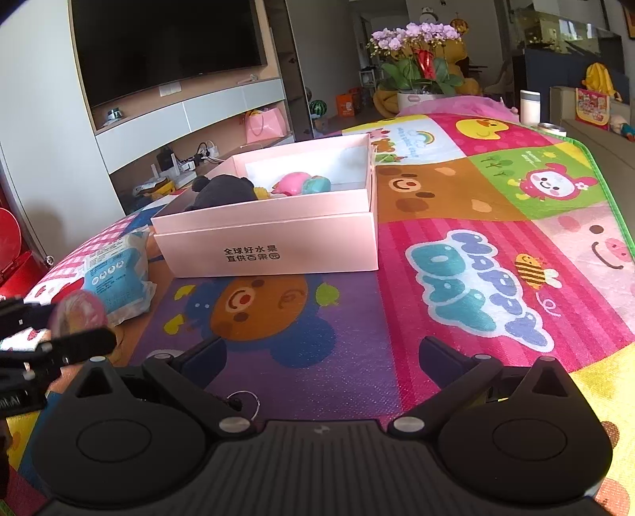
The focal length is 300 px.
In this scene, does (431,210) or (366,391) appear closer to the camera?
(366,391)

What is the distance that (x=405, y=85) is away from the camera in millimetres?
1036

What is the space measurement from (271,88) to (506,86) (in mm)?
2827

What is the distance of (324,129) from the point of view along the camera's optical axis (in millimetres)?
2998

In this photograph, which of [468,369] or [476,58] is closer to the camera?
[468,369]

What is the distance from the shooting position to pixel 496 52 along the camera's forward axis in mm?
3103

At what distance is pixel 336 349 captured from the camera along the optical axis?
17.4cm

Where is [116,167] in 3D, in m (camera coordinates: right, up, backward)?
(-0.912, 0.448, -1.026)

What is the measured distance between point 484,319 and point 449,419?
0.447 feet

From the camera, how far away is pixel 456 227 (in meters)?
0.266

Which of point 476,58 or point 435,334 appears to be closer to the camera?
point 435,334

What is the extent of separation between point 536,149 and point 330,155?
14.34 inches

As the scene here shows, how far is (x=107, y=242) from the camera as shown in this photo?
1.321 ft

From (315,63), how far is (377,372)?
4073mm

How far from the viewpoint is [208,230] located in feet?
0.745

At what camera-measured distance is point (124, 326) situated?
226 millimetres

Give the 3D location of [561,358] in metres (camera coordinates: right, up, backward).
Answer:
(0.152, -0.057, -0.135)

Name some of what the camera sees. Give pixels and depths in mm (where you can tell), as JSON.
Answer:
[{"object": "potted orchid", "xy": [421, 52], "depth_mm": 909}, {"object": "pink-and-teal toy", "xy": [302, 185], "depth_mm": 343}, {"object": "keyring charm", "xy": [242, 399]}, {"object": "colourful play mat", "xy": [476, 278], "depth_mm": 201}]
